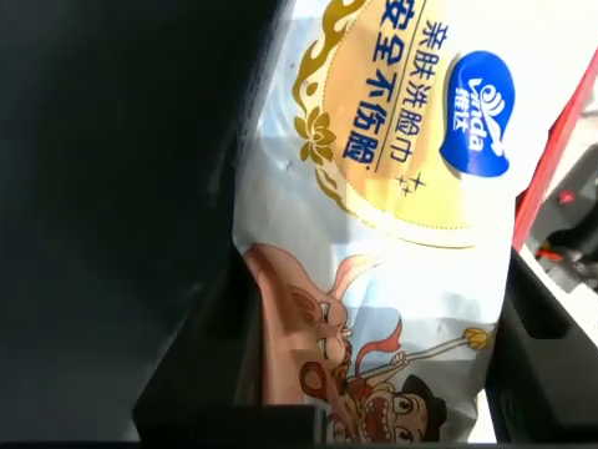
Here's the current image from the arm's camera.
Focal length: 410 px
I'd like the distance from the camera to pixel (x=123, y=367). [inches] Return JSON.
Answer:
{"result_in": 9.6}
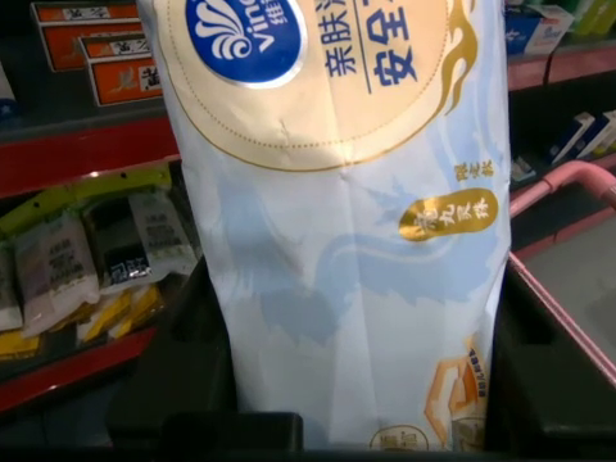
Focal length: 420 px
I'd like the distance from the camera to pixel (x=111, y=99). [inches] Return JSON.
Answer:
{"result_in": 13.9}
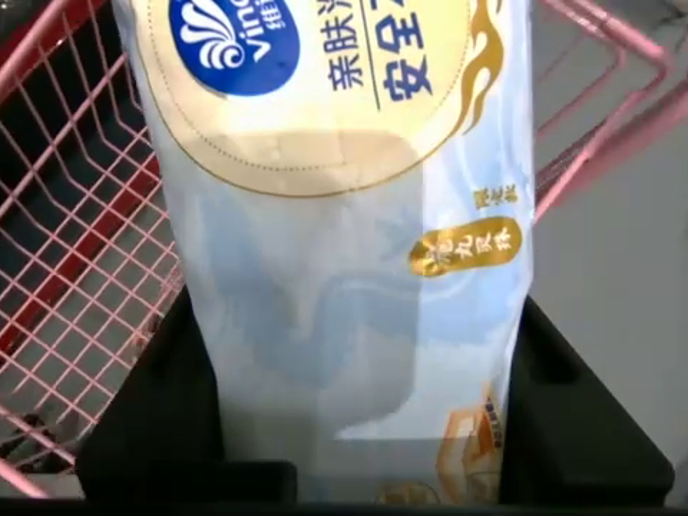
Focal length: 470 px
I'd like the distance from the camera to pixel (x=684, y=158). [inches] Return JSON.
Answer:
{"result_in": 47.2}
